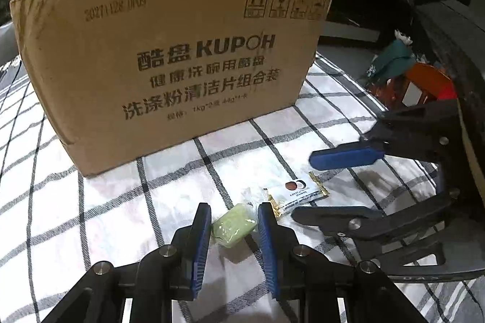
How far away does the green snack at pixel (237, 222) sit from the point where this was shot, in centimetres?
11.6 centimetres
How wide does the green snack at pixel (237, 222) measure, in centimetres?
1.6 centimetres
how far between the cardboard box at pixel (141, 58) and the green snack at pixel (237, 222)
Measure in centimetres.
10.9 centimetres
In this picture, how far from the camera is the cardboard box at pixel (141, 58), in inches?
4.5 inches
